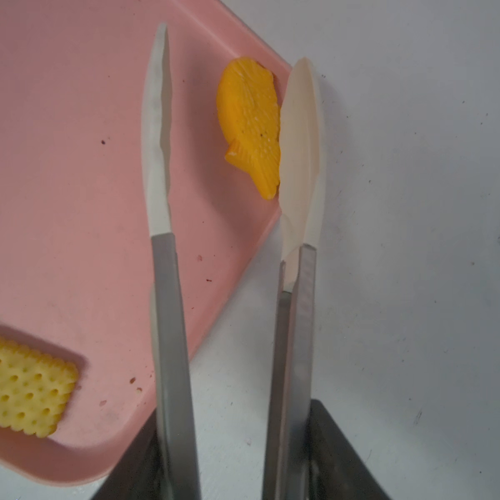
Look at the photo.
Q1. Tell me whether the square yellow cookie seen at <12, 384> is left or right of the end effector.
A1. left

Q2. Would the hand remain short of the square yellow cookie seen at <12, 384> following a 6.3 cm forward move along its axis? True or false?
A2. false

